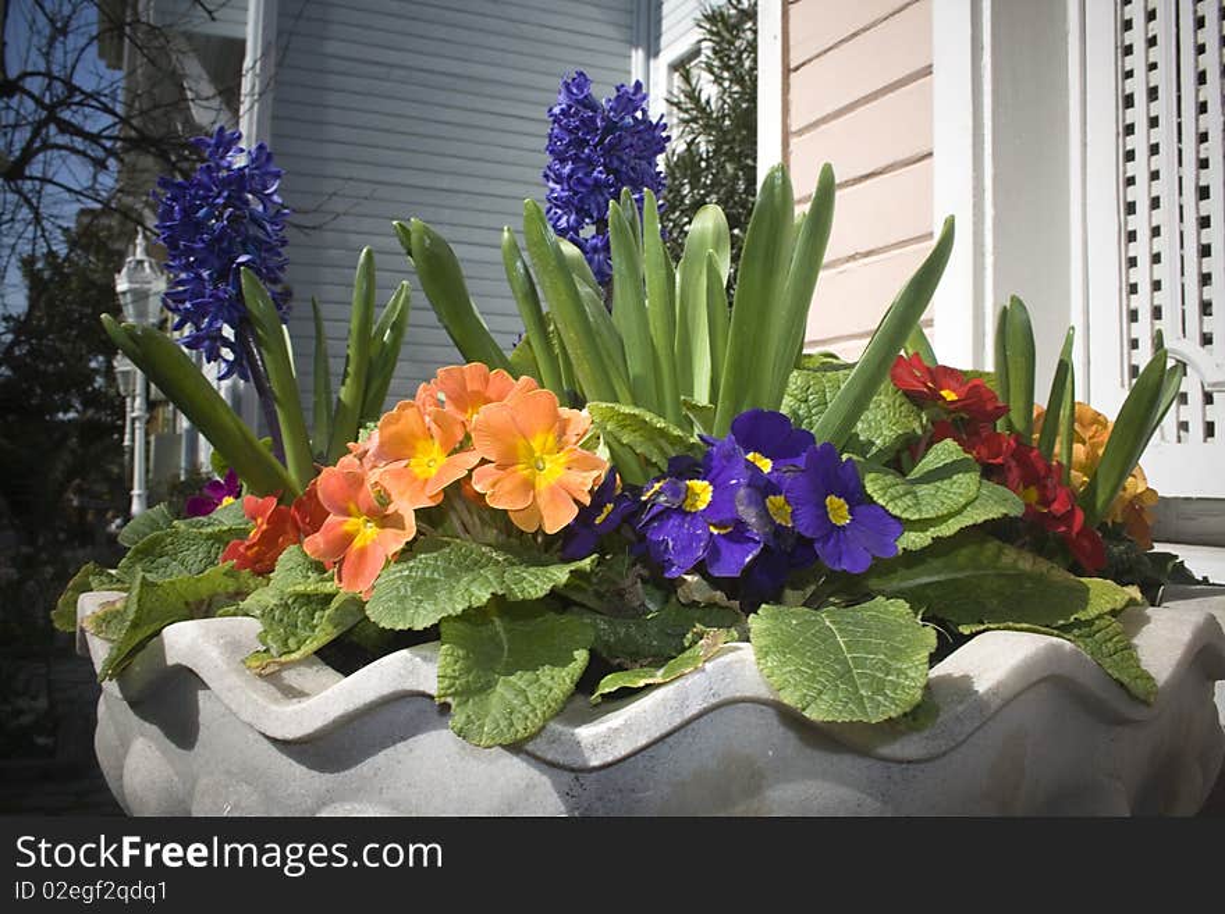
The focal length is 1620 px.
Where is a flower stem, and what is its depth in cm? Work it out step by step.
Pixel: (262, 388)
Edge pixels: (242, 323), (283, 462)
Apparent span = sqrt((283 - 242)^2 + (462 - 323)^2) = 145 px
True span: about 6.7 cm
Distance from the camera = focal length * true span / apparent span = 1620 * 6.7 / 145 = 74.9 cm
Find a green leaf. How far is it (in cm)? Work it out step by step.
Pixel: (993, 583)
Edge pixels: (867, 572), (1132, 600)
Apparent span = sqrt((1132 - 867)^2 + (600 - 572)^2) = 266 px
True span: about 10.3 cm
Distance from the camera = focal length * true span / apparent span = 1620 * 10.3 / 266 = 62.7 cm
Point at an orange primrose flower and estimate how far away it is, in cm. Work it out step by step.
Pixel: (535, 461)
Edge pixels: (508, 402), (564, 525)
Apparent span = sqrt((564 - 508)^2 + (525 - 402)^2) = 135 px
True span: about 4.9 cm
Distance from the camera = focal length * true span / apparent span = 1620 * 4.9 / 135 = 58.8 cm
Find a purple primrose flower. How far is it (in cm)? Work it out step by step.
Pixel: (838, 512)
Edge pixels: (803, 461), (873, 557)
Apparent span = sqrt((873 - 803)^2 + (557 - 461)^2) = 119 px
True span: about 4.3 cm
Distance from the camera = focal length * true span / apparent span = 1620 * 4.3 / 119 = 58.5 cm
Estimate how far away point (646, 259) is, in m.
0.679
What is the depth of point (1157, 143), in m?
1.039
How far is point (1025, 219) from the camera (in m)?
1.075
